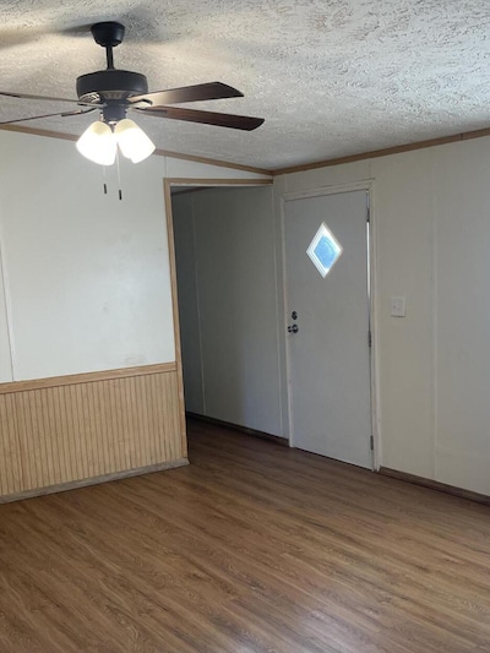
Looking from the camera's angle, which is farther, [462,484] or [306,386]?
[306,386]

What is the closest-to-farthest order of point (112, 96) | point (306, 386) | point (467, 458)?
point (112, 96), point (467, 458), point (306, 386)

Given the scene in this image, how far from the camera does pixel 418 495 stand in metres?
5.13

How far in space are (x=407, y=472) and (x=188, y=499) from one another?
1540 mm

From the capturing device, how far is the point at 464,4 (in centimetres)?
284

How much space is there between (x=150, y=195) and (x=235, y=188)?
1183mm

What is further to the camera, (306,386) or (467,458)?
(306,386)

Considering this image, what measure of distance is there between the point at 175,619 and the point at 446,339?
8.52 feet

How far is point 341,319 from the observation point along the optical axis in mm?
5940

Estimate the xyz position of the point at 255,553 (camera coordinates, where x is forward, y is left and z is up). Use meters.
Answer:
(4.25, -0.06, -1.25)

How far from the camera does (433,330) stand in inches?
204

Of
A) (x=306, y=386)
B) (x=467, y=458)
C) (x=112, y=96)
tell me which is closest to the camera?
(x=112, y=96)

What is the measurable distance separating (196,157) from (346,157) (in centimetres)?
115

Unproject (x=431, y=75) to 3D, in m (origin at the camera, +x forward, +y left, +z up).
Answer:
(3.75, -0.85, 1.14)

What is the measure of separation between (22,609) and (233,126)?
2.42 metres

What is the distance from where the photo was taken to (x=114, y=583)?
3899 millimetres

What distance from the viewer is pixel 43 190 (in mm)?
5457

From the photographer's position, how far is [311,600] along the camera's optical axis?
362cm

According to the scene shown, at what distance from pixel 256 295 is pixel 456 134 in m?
2.44

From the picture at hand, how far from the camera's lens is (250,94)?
4287mm

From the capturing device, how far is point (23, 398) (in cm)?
539

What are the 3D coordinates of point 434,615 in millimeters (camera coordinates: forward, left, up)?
(3418, -841, -1281)

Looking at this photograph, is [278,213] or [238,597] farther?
[278,213]
